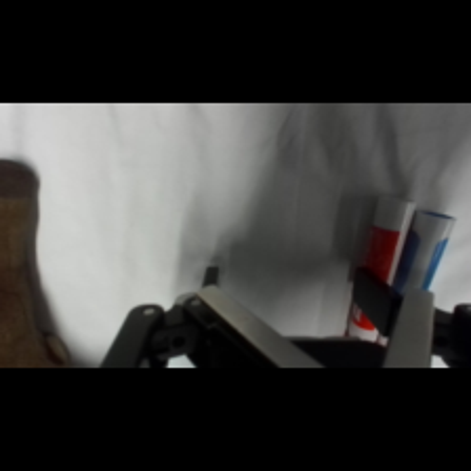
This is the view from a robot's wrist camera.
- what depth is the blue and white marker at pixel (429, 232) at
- 13.6 cm from the camera.
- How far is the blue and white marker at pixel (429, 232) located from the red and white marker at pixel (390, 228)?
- Best guess: 2.0 cm.
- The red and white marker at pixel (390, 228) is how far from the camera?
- Approximately 13.9 cm.
